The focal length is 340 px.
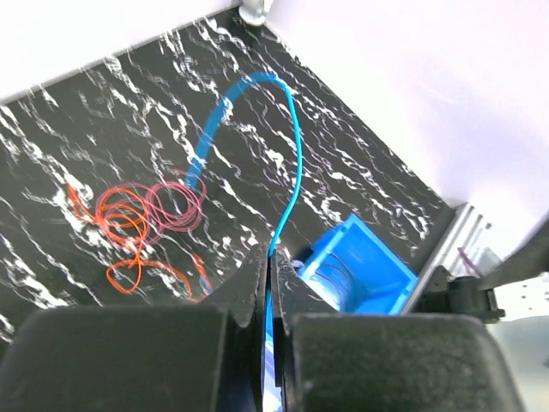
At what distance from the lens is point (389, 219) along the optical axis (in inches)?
28.23

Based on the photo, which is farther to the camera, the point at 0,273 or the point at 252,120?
the point at 252,120

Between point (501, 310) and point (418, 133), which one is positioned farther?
point (418, 133)

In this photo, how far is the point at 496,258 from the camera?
2.566 feet

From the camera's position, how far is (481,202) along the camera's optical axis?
78.4 centimetres

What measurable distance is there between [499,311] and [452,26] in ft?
1.662

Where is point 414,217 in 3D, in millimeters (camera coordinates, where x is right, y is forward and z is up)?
(311, 745, -19)

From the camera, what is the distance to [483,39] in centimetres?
59.3

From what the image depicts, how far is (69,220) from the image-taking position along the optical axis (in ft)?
1.654

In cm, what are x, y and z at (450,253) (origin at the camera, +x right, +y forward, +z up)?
(38.9, 73.8, -9.9)

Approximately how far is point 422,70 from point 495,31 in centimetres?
14.0

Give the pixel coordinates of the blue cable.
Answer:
[298,148]

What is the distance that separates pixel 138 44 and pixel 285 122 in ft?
1.096

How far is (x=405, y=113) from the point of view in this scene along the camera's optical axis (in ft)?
2.538

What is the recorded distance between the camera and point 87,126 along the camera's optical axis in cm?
56.8

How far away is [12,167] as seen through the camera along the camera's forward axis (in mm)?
505

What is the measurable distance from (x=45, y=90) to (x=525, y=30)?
814 millimetres

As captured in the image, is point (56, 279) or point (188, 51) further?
point (188, 51)
